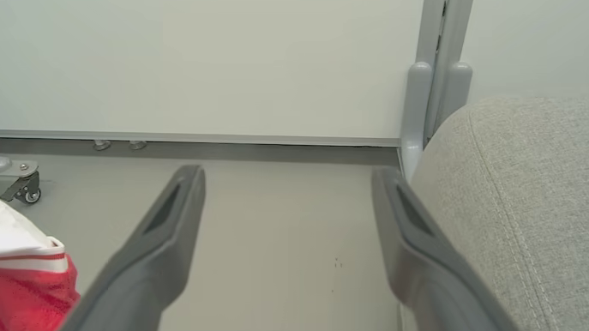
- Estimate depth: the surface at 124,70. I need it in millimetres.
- 782 mm
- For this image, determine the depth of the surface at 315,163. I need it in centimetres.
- 89.1 cm
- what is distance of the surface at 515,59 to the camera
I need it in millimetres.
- 713 mm
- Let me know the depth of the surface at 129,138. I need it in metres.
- 0.881 m
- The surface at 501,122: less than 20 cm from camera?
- no
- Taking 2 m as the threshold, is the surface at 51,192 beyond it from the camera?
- no
